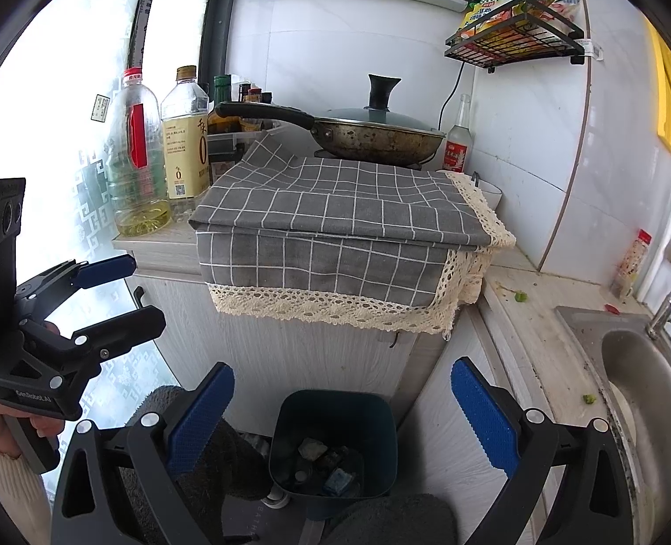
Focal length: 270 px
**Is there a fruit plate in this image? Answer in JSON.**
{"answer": false}

**What is the depth value of the cloth-covered counter located at [342, 232], in inches? Answer in JSON.**
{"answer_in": 11.2}

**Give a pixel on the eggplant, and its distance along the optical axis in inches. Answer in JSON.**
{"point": null, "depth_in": null}

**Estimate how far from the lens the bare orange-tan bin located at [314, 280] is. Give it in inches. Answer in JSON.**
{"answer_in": null}

